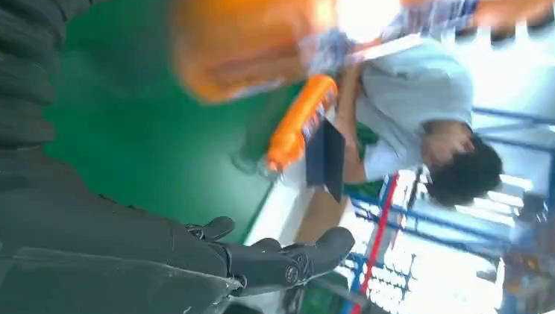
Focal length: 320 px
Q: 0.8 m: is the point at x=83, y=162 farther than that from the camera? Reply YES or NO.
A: NO
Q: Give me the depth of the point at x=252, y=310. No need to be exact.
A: about 0.71 m
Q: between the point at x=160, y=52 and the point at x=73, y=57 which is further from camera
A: the point at x=160, y=52
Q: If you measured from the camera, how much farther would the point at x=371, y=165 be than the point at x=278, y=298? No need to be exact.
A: about 0.21 m
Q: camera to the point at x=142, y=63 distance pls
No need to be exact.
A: about 0.37 m
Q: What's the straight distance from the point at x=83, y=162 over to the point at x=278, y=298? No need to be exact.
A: about 0.87 m
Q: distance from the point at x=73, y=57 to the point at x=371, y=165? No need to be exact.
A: about 1.11 m
